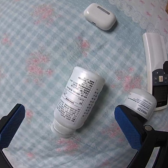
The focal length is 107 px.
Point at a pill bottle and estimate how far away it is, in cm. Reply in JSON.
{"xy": [78, 102], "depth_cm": 13.2}
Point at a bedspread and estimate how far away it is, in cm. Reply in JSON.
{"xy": [22, 41], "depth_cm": 18.7}
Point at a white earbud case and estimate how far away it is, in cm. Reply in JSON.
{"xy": [99, 16], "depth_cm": 16.4}
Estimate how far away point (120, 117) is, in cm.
9.4
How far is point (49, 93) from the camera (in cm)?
17.9
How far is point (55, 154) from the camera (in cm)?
17.3
